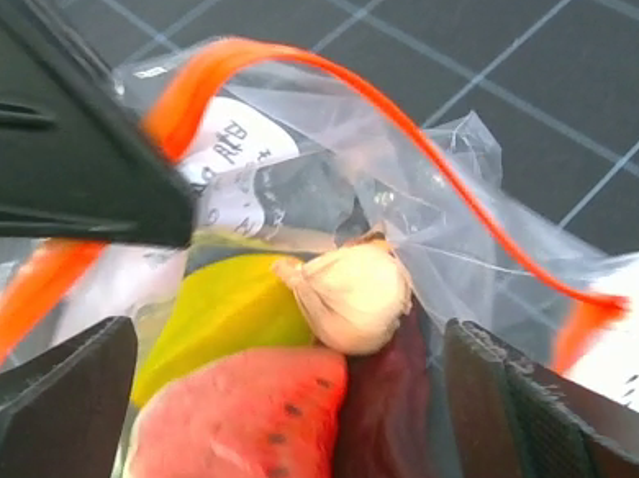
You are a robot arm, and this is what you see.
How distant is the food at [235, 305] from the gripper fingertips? 11.6 centimeters.
